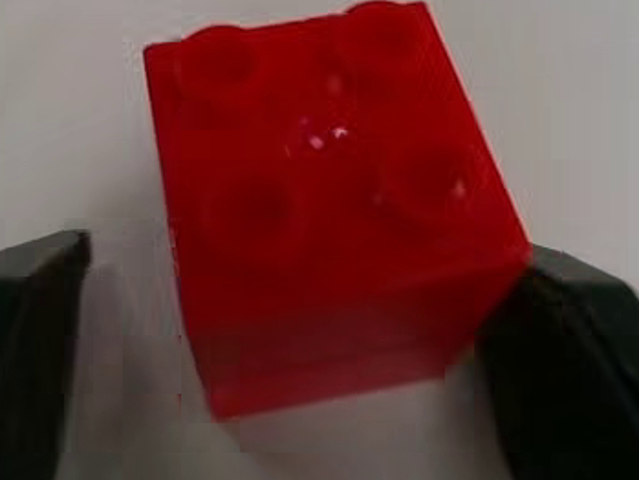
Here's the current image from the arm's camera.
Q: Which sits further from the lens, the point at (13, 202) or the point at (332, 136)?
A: The point at (13, 202)
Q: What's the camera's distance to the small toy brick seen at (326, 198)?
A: 7.3 centimetres
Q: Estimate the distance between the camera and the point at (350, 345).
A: 8.2 centimetres
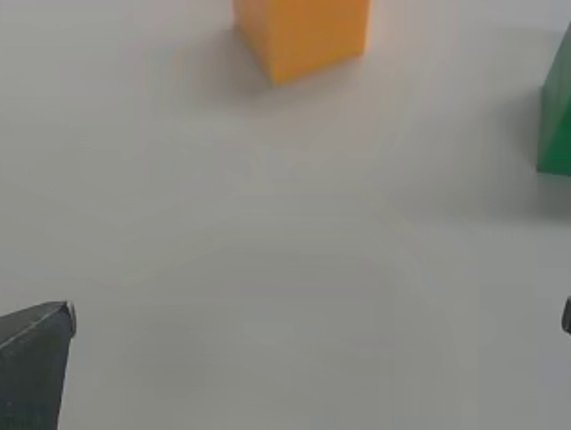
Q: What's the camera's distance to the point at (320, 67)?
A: 20.9 centimetres
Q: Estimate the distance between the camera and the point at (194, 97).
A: 20.6 centimetres
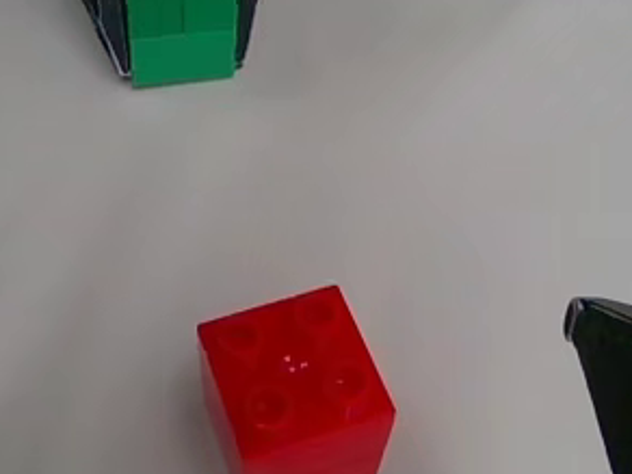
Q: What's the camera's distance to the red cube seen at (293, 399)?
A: 15.5 centimetres
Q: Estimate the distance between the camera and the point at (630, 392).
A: 9.2 centimetres
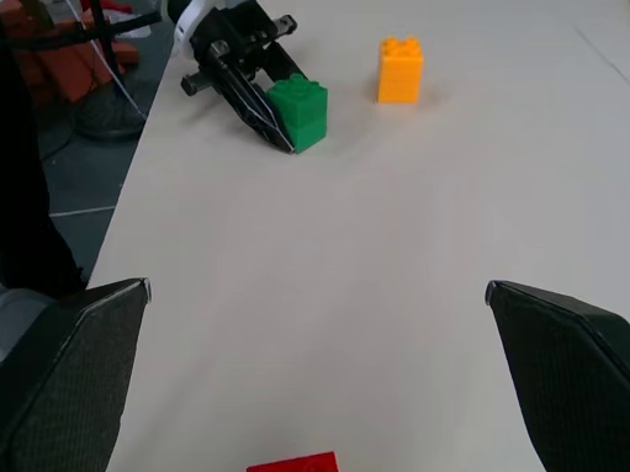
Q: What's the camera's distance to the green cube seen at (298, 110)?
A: 32.2 centimetres
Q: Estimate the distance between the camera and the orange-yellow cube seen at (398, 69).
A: 36.6 centimetres
